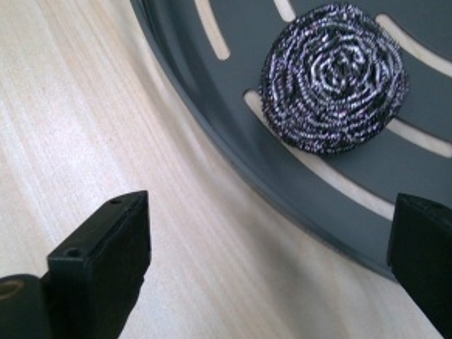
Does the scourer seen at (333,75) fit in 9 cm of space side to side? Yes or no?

Yes.

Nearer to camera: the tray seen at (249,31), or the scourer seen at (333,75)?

The scourer.

